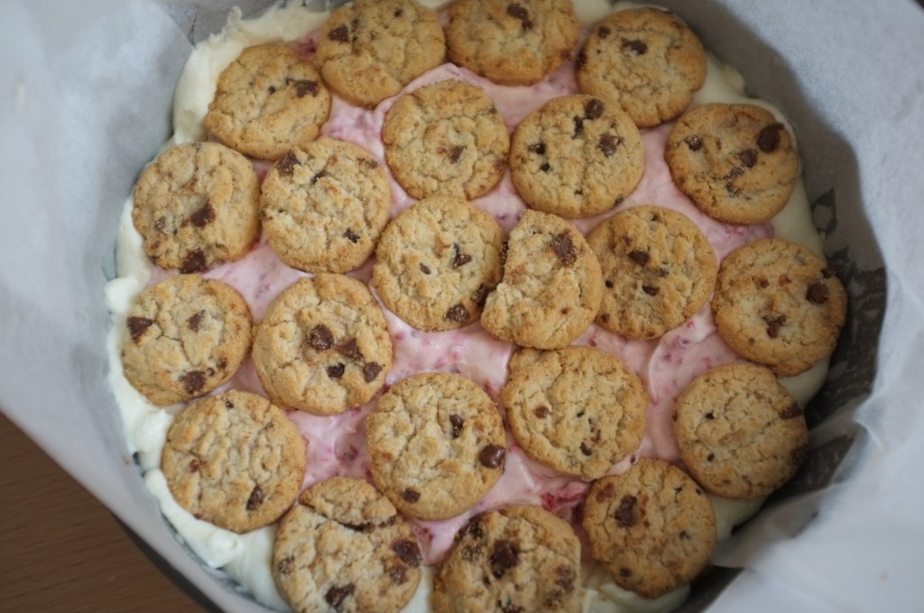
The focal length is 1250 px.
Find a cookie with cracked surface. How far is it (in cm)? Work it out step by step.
Location: (436, 445)
Edge pixels: (432, 519), (438, 373)
Size in the image = √((438 - 432)² + (519 - 373)²) = 146 px
Actual size ≈ 5.2 cm
Distance = focal length · actual size / size in the image = 1250 · 5.2 / 146 = 44.5 cm
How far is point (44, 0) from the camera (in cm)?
46.7
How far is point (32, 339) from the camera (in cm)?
44.4
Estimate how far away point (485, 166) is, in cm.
47.7
